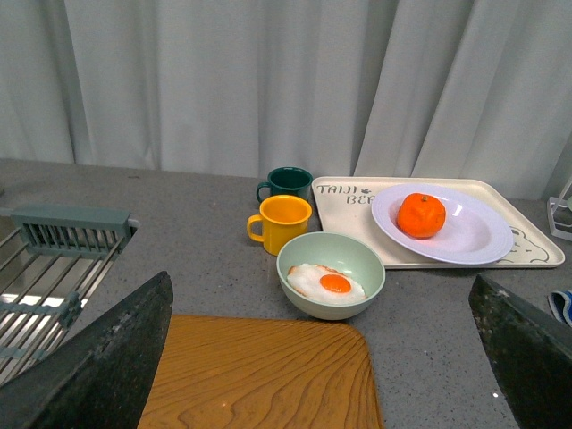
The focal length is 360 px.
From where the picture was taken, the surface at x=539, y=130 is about 0.67 meters away.
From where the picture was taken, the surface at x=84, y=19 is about 0.60 meters away.
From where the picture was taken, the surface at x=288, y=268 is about 0.48 meters away.
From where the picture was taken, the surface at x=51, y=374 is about 0.06 meters away.
